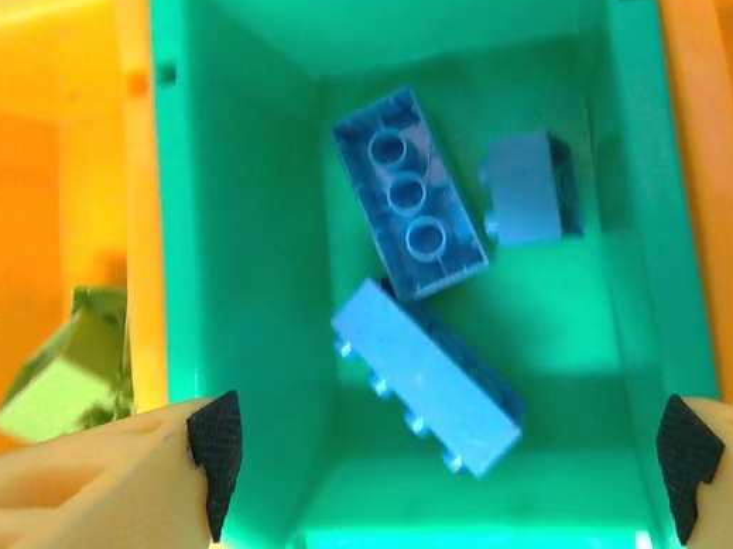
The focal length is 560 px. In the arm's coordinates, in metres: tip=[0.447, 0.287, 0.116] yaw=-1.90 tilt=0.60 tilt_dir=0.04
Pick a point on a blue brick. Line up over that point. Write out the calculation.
Blue brick: pixel (458, 400)
Where the gripper would land: (514, 350)
Offset right in the picture ≈ -0.012 m
Offset up in the picture ≈ -0.011 m
Picture right, in the arm's axes = (cos(yaw), sin(yaw)) = (cos(-1.90), sin(-1.90)) = (-0.323, -0.946)
Picture up, in the arm's axes = (-sin(yaw), cos(yaw)) = (0.946, -0.323)
Move = offset right · picture right + offset up · picture up = -0.012 · (-0.323, -0.946) + (-0.011) · (0.946, -0.323) = (-0.007, 0.015) m
New position = tip + move = (0.447, 0.287) + (-0.007, 0.015) = (0.440, 0.302) m
Length of the move = √((-0.007)² + 0.015²) = 0.017 m
Already lined up (within 0.02 m)? 0.017 < 0.02, so yes
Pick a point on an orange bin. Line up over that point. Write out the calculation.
Orange bin: pixel (74, 167)
Where the gripper would land: (514, 350)
Offset right in the picture ≈ -0.183 m
Offset up in the picture ≈ 0.071 m
Picture right, in the arm's axes = (cos(yaw), sin(yaw)) = (cos(-1.90), sin(-1.90)) = (-0.323, -0.946)
Picture up, in the arm's axes = (-sin(yaw), cos(yaw)) = (0.946, -0.323)
Move = offset right · picture right + offset up · picture up = -0.183 · (-0.323, -0.946) + 0.071 · (0.946, -0.323) = (0.126, 0.150) m
New position = tip + move = (0.447, 0.287) + (0.126, 0.150) = (0.573, 0.437) m
Length of the move = √(0.126² + 0.150²) = 0.196 m
Already lined up (within 0.02 m)? 0.196 ≥ 0.02, so no
